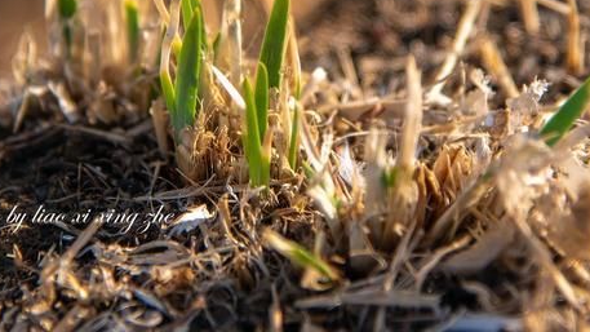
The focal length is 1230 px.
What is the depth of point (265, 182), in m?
0.27
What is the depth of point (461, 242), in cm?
24.7
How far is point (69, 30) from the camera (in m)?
0.31
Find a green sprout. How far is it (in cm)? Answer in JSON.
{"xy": [183, 72], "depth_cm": 26.8}
